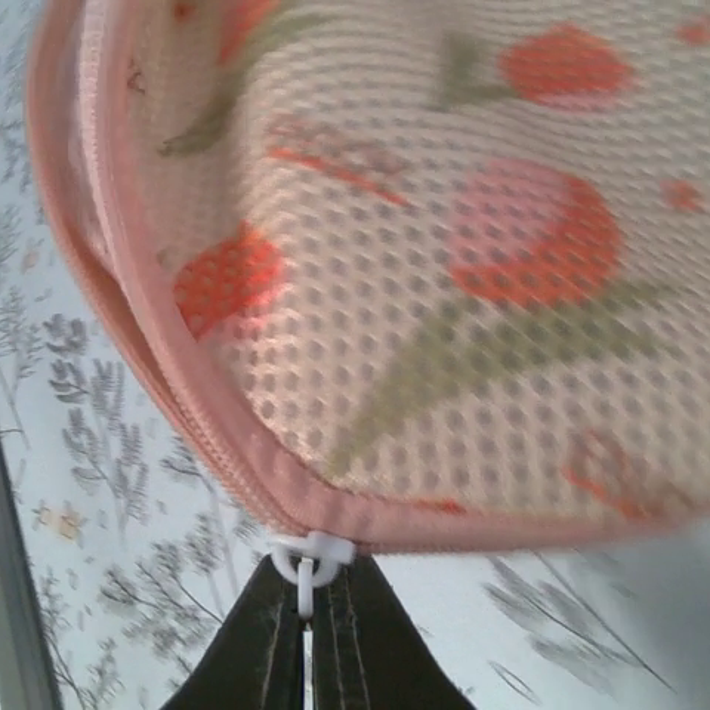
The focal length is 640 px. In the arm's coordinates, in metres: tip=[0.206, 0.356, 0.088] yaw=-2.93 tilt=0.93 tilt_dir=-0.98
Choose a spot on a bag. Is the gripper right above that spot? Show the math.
Bag: at (499, 244)
Spot straight below the gripper: (463, 601)
Error right in the image ≈ 0.033 m
Error up in the image ≈ 0.046 m
Image right, in the arm's axes = (cos(yaw), sin(yaw)) = (cos(-2.93), sin(-2.93)) = (-0.978, -0.210)
Image up, in the arm's axes = (-sin(yaw), cos(yaw)) = (0.210, -0.978)
Move = error right × image right + error up × image up = 0.033 × (-0.978, -0.210) + 0.046 × (0.210, -0.978) = (-0.023, -0.052) m
New position = tip + move = (0.206, 0.356) + (-0.023, -0.052) = (0.183, 0.304) m
Distance to move = √((-0.023)² + (-0.052)²) = 0.057 m
Lined up (within 0.02 m)? 0.057 ≥ 0.02, so no
